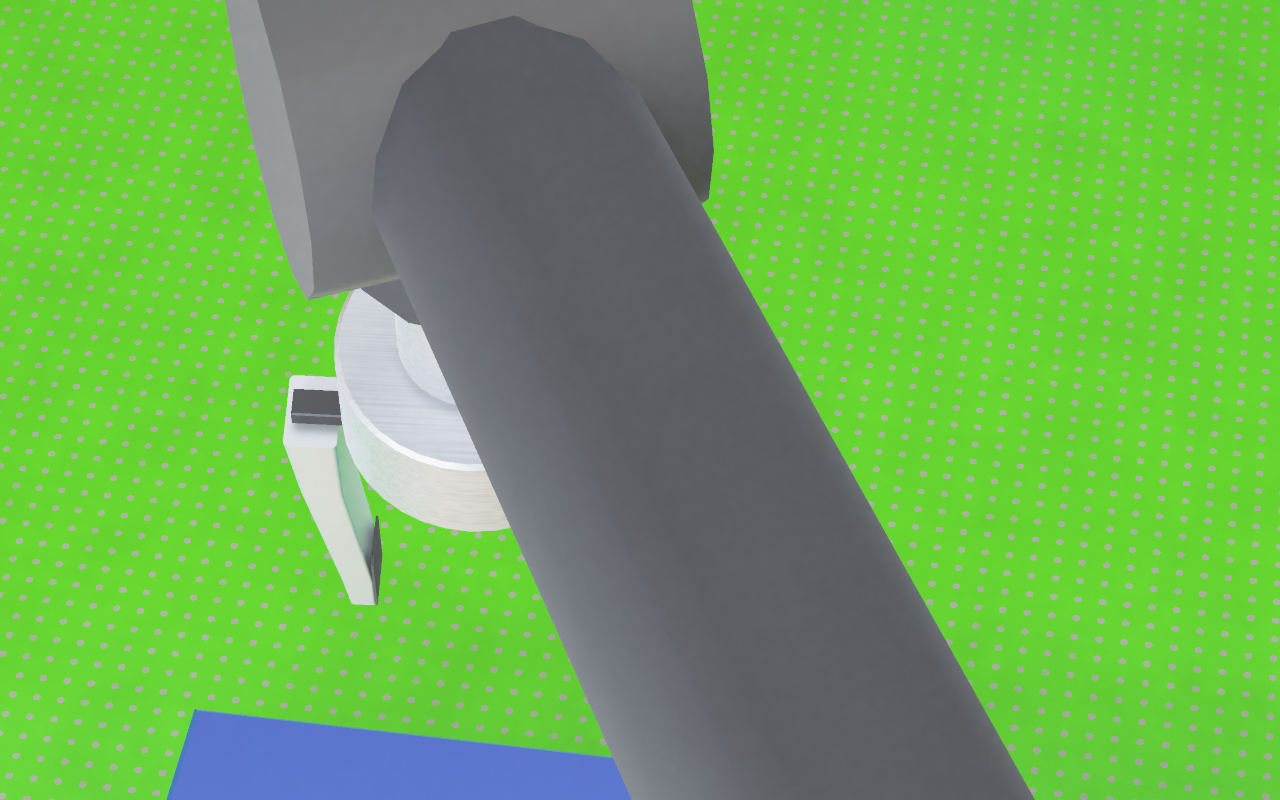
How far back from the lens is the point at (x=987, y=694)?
7.9 feet.

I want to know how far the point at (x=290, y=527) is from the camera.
8.3 feet.

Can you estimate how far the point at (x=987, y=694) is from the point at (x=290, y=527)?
1.6 feet.

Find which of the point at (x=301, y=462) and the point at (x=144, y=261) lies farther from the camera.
The point at (x=144, y=261).

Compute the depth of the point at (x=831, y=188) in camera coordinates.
9.0 feet.

